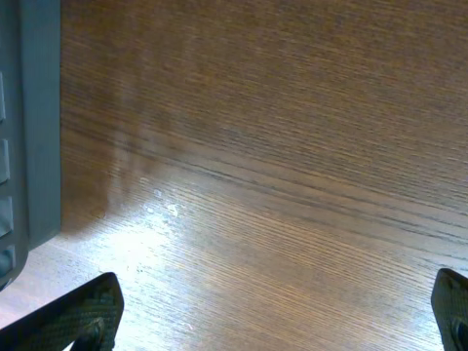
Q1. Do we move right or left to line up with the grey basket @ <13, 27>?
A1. Left.

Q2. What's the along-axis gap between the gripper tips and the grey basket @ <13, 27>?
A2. 0.100 meters.

